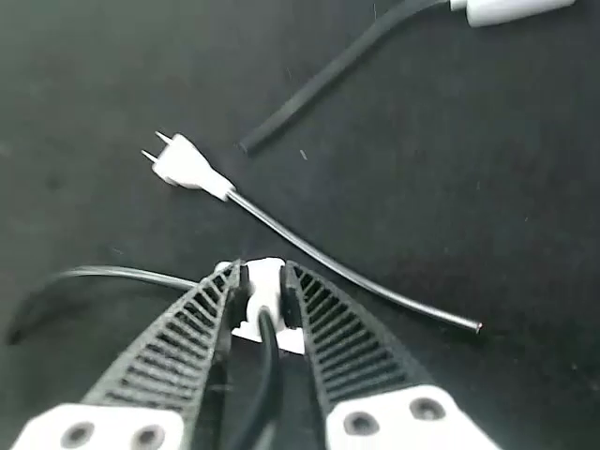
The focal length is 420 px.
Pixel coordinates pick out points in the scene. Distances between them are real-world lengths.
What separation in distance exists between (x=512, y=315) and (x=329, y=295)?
92 millimetres

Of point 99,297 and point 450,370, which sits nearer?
point 450,370

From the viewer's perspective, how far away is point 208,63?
24.8 cm

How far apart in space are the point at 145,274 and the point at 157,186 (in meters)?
0.049

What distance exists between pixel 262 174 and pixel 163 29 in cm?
12.7

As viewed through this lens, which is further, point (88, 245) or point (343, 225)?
point (88, 245)

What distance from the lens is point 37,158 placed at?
26.3 cm

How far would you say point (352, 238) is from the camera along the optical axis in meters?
0.192

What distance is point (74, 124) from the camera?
263 mm

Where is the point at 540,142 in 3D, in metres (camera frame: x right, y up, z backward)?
(0.104, 0.032, -0.182)

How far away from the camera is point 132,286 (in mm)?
216

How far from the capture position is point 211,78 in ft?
0.800

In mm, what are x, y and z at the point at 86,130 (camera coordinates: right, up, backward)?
(-126, 53, -258)

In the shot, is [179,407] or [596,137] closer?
[179,407]

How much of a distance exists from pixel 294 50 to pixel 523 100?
117 mm

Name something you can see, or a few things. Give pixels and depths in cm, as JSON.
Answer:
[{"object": "outlet socket", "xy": [266, 286], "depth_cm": 12.8}, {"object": "loose plug", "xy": [188, 167], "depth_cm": 21.7}]

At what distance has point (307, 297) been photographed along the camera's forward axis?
0.118 meters

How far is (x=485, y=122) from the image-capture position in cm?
19.1
